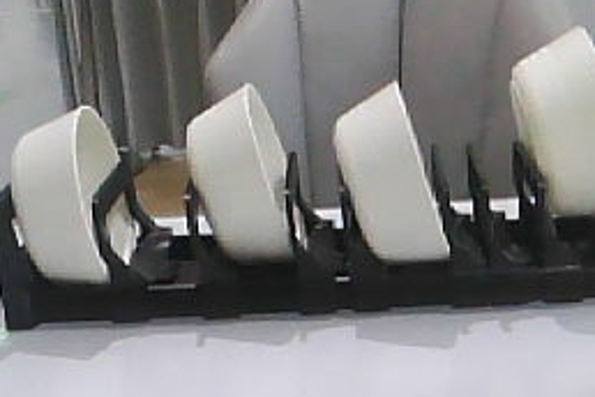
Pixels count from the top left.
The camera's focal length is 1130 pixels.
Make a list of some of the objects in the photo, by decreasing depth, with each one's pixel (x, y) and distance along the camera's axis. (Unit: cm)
- white cup: [236, 151], 68.8 cm
- white cup: [58, 167], 68.2 cm
- white cup: [377, 151], 67.4 cm

